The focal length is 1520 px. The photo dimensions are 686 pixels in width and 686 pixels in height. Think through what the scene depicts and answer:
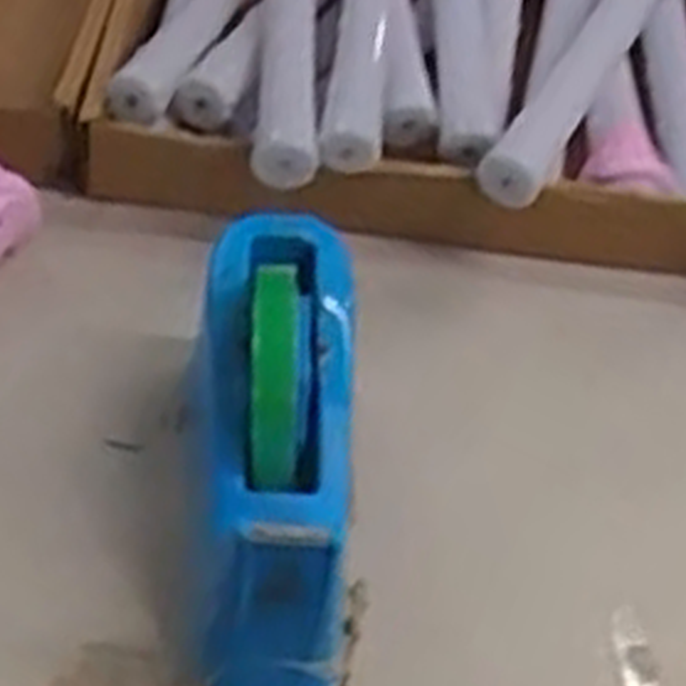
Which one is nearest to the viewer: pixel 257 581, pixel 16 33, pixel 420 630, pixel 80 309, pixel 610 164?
pixel 257 581

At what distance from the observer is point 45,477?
2.381 ft

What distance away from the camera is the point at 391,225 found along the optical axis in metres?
0.895

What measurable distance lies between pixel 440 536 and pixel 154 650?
0.493 ft

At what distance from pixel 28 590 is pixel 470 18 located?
0.447 meters

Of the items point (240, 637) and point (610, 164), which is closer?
point (240, 637)

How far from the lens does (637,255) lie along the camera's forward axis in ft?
2.792

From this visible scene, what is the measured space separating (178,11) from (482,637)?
1.605 feet

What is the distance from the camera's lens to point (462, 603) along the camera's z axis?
0.702 metres

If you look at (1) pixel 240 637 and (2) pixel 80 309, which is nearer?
(1) pixel 240 637

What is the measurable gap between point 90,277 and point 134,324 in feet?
0.140

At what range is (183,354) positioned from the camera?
77.9 cm

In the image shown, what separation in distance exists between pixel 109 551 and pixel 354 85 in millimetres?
312

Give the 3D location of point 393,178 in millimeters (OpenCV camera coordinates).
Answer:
(29, -94, 868)

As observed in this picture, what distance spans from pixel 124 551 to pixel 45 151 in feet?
0.841

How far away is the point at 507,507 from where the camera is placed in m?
0.759

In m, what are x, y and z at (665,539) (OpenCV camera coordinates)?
(0.155, 0.094, 0.753)

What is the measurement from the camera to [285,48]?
0.861 metres

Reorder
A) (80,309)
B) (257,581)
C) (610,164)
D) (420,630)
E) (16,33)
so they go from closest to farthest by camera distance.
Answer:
(257,581) → (420,630) → (80,309) → (610,164) → (16,33)

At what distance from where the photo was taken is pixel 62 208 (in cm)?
85.0

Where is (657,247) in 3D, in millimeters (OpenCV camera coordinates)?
(173, -53, 848)

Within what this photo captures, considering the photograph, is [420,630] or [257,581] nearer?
[257,581]

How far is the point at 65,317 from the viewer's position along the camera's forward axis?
800 millimetres
